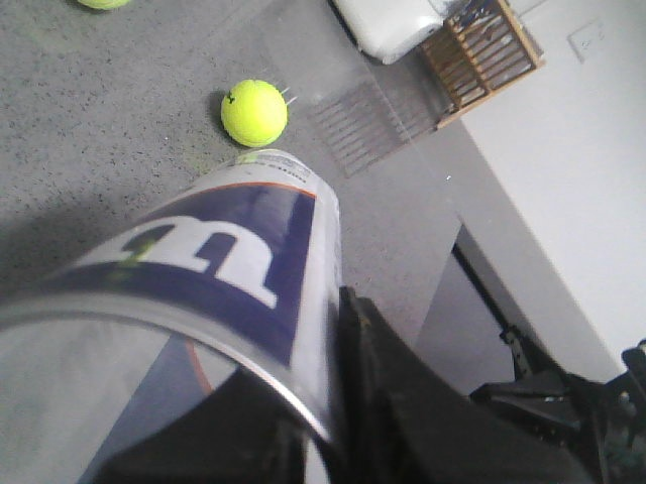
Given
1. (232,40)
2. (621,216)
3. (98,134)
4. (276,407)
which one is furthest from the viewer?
(621,216)

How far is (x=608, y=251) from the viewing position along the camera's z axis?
1.43 metres

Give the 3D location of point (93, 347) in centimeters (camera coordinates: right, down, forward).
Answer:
(-6.3, 3.5, 13.7)

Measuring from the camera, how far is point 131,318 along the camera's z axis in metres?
0.09

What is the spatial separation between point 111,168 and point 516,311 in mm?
880

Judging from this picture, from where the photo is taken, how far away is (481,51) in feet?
3.62

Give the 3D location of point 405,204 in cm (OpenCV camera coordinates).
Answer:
(12.8, -2.4, 77.8)

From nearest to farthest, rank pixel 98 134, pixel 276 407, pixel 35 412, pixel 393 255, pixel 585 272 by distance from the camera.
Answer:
pixel 276 407 < pixel 35 412 < pixel 98 134 < pixel 393 255 < pixel 585 272

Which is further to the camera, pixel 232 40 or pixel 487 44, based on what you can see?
pixel 487 44

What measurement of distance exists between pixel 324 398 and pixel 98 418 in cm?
8.1

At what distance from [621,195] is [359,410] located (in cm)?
150.6

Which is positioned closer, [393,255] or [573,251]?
[393,255]

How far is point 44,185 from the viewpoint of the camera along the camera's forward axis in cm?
31.7

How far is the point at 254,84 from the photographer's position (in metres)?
0.47

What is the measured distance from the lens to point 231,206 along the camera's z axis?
129 mm

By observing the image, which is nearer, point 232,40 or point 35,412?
point 35,412

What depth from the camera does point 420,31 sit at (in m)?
0.93

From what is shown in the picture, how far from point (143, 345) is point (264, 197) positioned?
5.6 cm

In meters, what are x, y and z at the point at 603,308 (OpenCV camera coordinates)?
(0.836, 0.265, 1.494)

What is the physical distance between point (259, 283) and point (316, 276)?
0.89 inches

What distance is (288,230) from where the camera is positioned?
0.13m

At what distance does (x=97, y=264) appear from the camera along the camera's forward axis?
9.7 centimetres

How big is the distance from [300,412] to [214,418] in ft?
0.05
